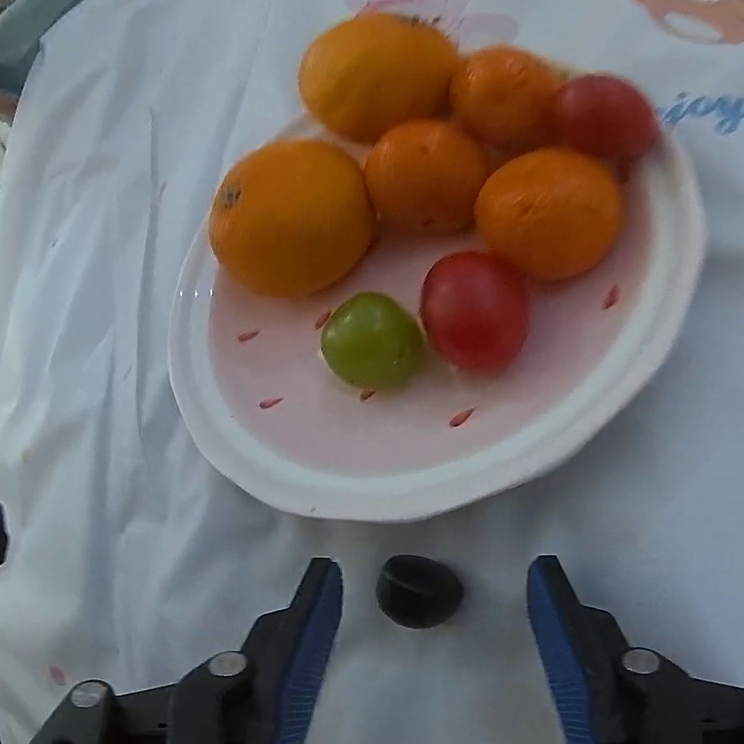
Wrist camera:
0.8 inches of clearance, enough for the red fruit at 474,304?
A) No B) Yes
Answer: A
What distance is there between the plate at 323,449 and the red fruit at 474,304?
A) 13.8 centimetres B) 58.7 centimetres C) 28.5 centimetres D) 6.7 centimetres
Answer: D
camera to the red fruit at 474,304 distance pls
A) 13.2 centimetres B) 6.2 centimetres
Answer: A
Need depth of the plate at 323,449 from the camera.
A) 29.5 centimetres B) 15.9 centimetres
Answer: B
